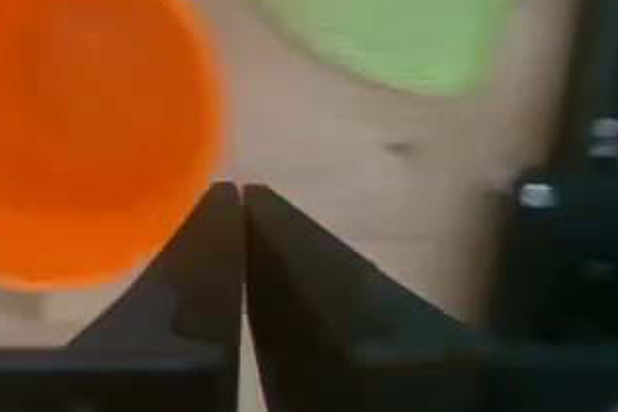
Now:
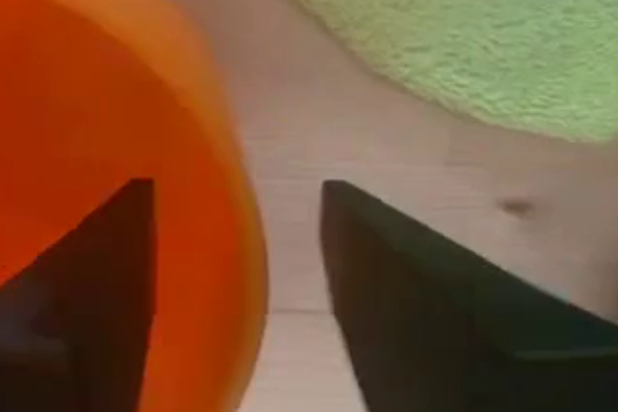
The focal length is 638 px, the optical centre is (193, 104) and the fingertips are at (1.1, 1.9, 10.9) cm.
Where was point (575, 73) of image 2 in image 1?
[430, 49]
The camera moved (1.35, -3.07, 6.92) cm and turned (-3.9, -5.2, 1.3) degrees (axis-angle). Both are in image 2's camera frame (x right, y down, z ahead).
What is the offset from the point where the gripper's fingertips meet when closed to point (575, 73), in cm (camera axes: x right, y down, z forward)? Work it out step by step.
Match in image 1: (430, 49)
Lens distortion: small
Corrected for the turn = (430, 49) rotated by (3.9, 5.2, -1.3) degrees = (499, -4)
Shift in y = -4 − 73 = -77 px
Pixels from centre = -4 − 104 = -108 px
Depth = (focal length × move down − pixels from centre × move ahead) ÷ shift = (638 × (-3.07) − (-108) × 6.92) ÷ (-77) = (-1958.66 − (-747.36)) ÷ (-77) = -1211.3 ÷ (-77) = 15.7 cm
Right of the camera = (x − centre x) × depth ÷ focal length = (575 − 193) × 15.7 ÷ 638 = 9.4 cm
Down from the camera = (y − centre y) × depth ÷ focal length = (73 − 104) × 15.7 ÷ 638 = -0.8 cm
Offset = (right, down, depth) − fingertips = (9.4, -0.8, 15.7) − (1.1, 1.9, 10.9) = (8.3, -2.7, 4.8) cm
Between the fingers? no
